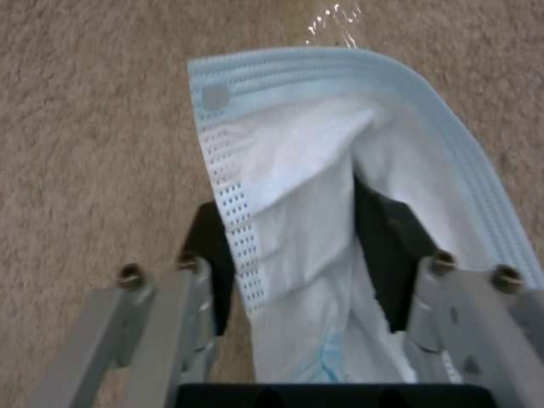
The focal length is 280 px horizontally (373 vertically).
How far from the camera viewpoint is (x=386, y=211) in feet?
0.33

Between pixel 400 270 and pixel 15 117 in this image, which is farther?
pixel 15 117

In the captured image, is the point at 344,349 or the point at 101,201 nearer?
the point at 344,349

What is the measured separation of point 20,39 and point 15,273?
4.22 inches

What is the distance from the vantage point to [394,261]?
0.09 meters

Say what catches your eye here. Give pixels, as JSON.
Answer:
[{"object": "pale blue face mask", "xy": [317, 187]}]

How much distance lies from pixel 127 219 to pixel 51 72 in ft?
0.28

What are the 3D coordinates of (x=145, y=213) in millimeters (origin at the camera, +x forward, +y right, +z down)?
(149, -69, 4)

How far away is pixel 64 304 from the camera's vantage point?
14.9 cm

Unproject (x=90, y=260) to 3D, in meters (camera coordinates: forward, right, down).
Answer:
(0.150, -0.100, 0.024)

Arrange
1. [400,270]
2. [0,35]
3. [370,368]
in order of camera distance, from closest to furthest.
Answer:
[400,270]
[370,368]
[0,35]

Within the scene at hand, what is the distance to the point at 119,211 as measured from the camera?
0.15 metres

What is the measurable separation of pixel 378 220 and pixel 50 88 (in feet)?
0.62

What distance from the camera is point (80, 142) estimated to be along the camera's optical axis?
157 mm

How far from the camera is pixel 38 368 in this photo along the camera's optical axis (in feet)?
0.48

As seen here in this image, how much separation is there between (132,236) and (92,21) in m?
0.10

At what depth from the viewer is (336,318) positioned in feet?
0.42

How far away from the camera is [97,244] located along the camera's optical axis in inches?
5.92
